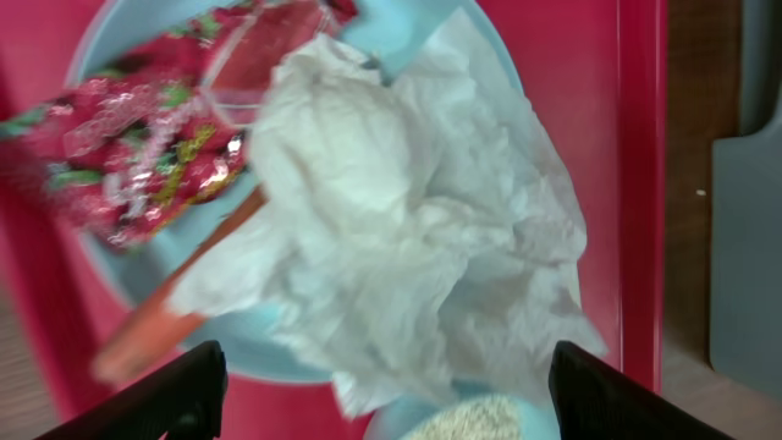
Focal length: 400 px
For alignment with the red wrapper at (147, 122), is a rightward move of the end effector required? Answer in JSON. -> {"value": false}
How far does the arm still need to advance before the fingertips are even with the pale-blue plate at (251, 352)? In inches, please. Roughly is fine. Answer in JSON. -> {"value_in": 2}
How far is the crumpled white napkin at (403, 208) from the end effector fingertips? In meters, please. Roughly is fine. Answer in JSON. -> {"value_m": 0.06}
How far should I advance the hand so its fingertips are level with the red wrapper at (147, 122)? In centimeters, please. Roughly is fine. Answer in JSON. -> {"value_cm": 7}
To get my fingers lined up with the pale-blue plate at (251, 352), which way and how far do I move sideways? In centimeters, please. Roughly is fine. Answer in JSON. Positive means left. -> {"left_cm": 6}
